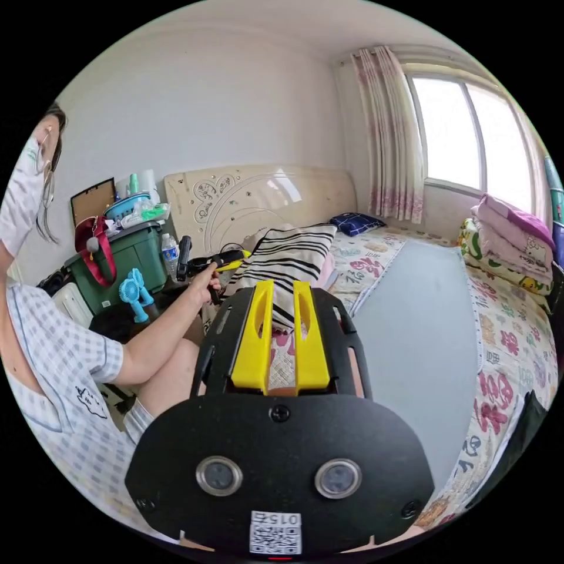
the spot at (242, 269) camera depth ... 20 inches.
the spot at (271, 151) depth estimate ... 42 inches.
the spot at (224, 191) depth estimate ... 37 inches.
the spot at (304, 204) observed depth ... 52 inches.
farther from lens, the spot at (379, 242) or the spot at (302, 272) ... The spot at (379, 242).
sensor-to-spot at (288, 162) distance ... 47 inches.
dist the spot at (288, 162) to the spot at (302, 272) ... 50 inches.
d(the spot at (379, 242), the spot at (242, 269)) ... 42 inches.
